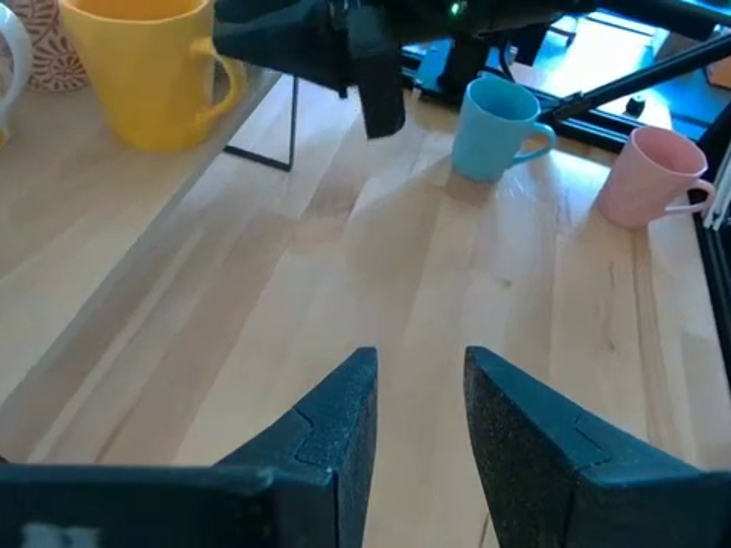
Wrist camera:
<question>Let's figure out how wide the blue mug at (492,98) is. Measure in cm. Number only.</question>
<answer>10.8</answer>
<question>Find the depth of the pink mug at (661,162). Measure in cm. Number only.</question>
<answer>60.4</answer>
